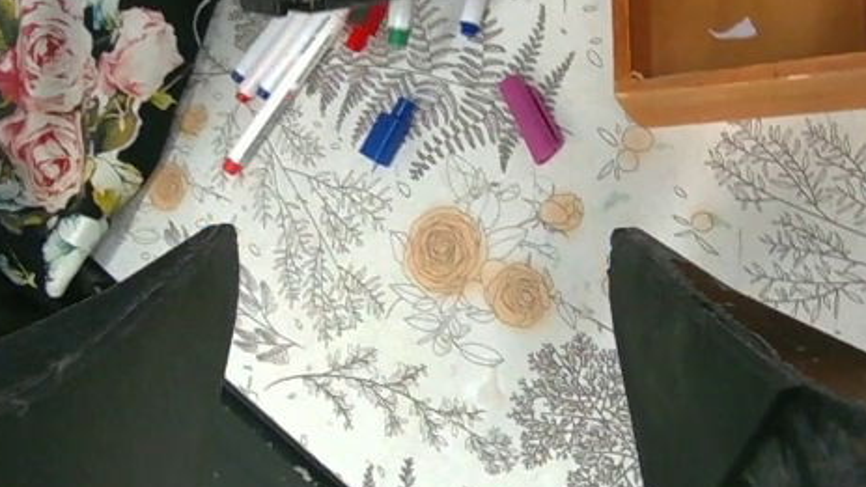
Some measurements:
**Question:** Suppose a toss meant for the blue cap at 387,131 hit the pink cap at 530,118 instead. Did it go wide to the left or right of the target, as seen by the camera?
[1] left
[2] right
**Answer:** 2

**Question:** Drawing a vertical divider line midway between the pink cap at 530,118 and the blue cap at 387,131, which side of it is the blue cap at 387,131 on, left or right?
[1] right
[2] left
**Answer:** 2

